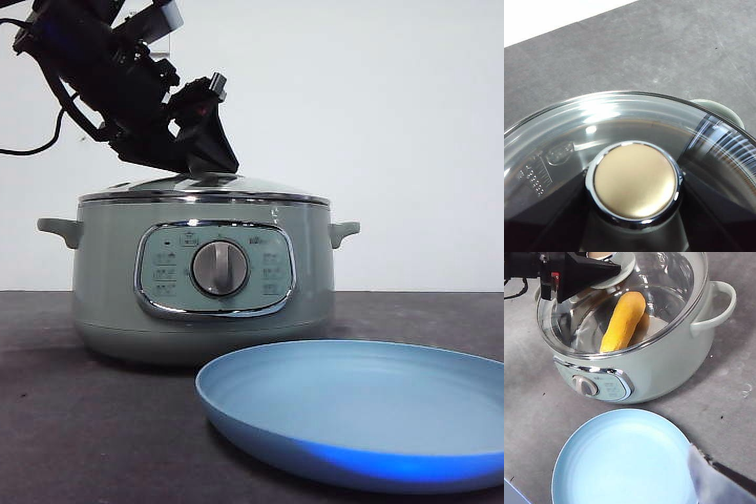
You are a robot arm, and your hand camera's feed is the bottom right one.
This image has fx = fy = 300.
lateral correction for the plate near column 623, row 479 = Right 0.048 m
lateral correction for the yellow corn near column 623, row 320 = Right 0.052 m
lateral correction for the steamer near column 669, row 368 = Right 0.104 m
the plate near column 623, row 479 forward separation from fingertips along the approach axis = 0.224 m
